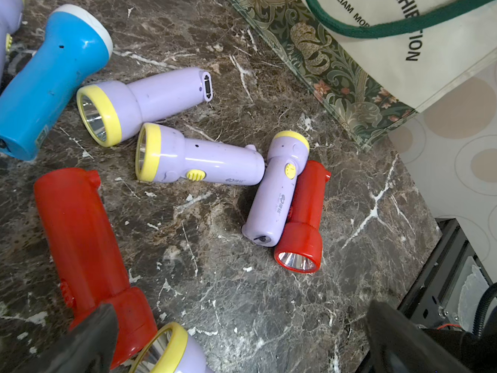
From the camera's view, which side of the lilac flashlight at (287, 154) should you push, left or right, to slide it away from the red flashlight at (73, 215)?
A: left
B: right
A
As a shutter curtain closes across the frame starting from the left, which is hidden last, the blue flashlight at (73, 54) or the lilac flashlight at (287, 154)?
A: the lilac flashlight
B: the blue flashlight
A
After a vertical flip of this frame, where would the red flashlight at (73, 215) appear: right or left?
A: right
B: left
B
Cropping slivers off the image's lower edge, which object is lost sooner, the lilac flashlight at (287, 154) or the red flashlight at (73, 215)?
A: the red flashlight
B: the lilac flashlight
A
